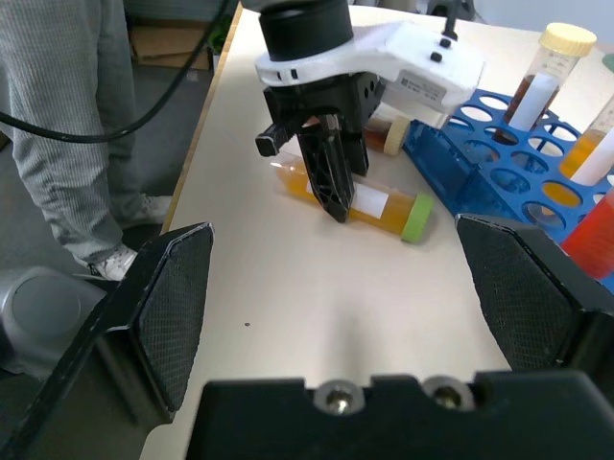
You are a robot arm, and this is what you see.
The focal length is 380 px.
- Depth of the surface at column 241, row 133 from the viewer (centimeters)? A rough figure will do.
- Roughly 33 centimeters
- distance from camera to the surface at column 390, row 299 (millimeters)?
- Roughly 230 millimeters
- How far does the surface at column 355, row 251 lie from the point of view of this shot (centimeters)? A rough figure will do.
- Roughly 25 centimeters
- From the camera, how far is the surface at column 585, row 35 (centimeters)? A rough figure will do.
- Roughly 27 centimeters
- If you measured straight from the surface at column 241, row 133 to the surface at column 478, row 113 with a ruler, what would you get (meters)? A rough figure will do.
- Roughly 0.23 meters
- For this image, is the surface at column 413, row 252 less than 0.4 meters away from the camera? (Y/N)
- Y
